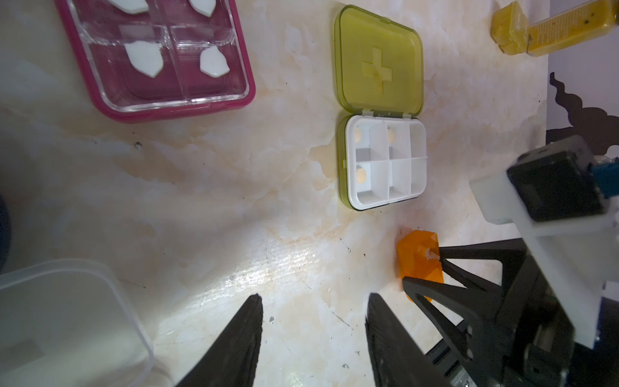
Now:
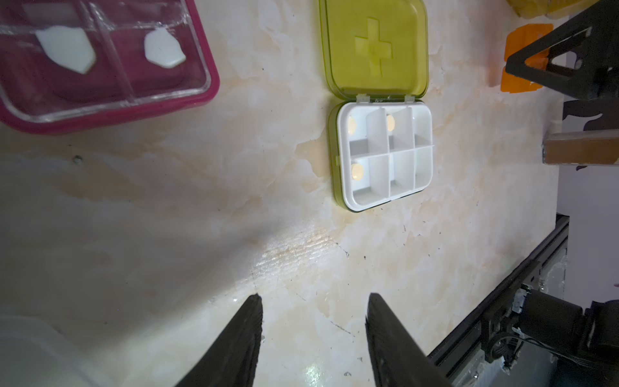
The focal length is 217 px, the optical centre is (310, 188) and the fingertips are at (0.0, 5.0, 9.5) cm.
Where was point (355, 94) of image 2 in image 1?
[361, 109]
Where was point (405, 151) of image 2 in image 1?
[402, 160]
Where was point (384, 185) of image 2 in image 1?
[384, 189]
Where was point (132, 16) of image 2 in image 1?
[193, 37]
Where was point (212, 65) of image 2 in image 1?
[251, 77]
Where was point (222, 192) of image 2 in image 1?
[247, 183]
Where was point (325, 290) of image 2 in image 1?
[328, 281]
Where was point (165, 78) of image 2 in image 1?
[212, 85]
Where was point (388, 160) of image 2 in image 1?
[388, 168]
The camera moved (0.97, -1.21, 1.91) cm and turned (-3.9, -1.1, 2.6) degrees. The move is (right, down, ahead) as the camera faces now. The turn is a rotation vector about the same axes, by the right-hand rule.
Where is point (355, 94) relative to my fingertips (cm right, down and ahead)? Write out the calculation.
In image 1: (361, 109)
Lens distortion: small
With the camera's turn undone = (361, 109) rotated by (3.9, 1.1, -2.6) degrees = (363, 89)
Parallax in x = 363 - 355 = 8 px, too small to triangulate
Depth ≈ 14.3 cm
Right of the camera ≈ 3.0 cm
Down from the camera ≈ -5.8 cm
Offset = (right, down, depth) - fingertips = (3.0, -5.8, 14.3) - (0.0, 5.0, 9.5) = (3.0, -10.8, 4.8) cm
If I closed now, would that point be between the fingertips? no
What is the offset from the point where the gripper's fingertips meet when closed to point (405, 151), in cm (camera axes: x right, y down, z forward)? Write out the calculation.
In image 1: (402, 160)
Lens distortion: small
With the camera's turn undone = (402, 160) rotated by (3.9, 1.1, -2.6) degrees = (406, 140)
Parallax in y = 140 - 151 = -11 px
Pixels from centre = 140 - 188 = -48 px
Depth = (focal length × move down - pixels from centre × move ahead) / parallax = (217 × (-1.21) - (-48) × 1.91) / (-11) = (-262.57 - (-91.68)) / (-11) = -170.89 / (-11) = 15.5 cm
Right of the camera ≈ 6.7 cm
Down from the camera ≈ -2.5 cm
Offset = (right, down, depth) - fingertips = (6.7, -2.5, 15.5) - (0.0, 5.0, 9.5) = (6.7, -7.5, 6.0) cm
If I closed now, would that point be between the fingertips? no
